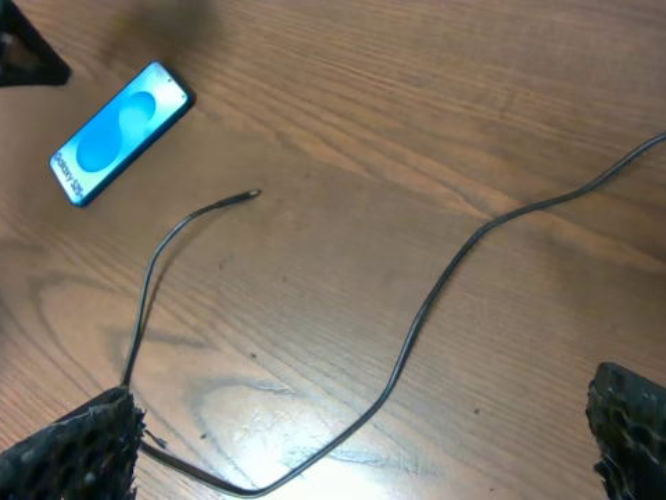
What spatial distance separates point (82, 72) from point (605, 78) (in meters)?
0.515

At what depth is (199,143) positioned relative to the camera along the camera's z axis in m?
0.429

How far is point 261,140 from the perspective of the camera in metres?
0.410

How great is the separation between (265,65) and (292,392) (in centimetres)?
29.8

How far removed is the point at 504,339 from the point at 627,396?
0.244 m

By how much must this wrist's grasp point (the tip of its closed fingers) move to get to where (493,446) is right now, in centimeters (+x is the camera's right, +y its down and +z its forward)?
(10.5, 9.7, 20.3)

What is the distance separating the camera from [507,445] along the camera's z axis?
29.5 centimetres

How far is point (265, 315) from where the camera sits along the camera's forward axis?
367 millimetres

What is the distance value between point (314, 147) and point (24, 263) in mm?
314

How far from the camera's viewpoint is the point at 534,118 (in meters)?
0.344

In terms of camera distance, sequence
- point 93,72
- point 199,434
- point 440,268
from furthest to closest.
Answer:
point 93,72, point 199,434, point 440,268

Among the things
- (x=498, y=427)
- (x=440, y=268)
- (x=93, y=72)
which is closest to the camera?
(x=498, y=427)

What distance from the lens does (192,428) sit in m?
0.362

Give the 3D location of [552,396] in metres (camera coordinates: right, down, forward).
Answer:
(0.147, 0.098, 0.295)

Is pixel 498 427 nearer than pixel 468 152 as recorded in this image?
Yes

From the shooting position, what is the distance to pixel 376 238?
1.170 feet

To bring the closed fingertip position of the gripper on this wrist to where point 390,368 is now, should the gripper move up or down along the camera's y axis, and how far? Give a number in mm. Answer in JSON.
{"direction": "down", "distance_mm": 53}

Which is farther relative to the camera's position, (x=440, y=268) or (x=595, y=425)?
(x=440, y=268)

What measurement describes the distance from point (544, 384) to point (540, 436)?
0.034 m

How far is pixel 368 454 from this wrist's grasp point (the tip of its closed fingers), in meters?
0.251

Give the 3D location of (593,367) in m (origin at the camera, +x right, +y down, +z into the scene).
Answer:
(0.173, 0.078, 0.292)

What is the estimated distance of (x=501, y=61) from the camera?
1.192ft

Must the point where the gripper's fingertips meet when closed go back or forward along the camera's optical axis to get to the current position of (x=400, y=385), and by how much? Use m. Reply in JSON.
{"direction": "forward", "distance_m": 0.230}

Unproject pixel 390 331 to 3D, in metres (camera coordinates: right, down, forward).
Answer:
(0.043, 0.061, 0.336)

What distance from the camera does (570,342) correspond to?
11.80 inches

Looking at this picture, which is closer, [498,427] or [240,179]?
[498,427]

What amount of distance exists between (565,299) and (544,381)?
58mm
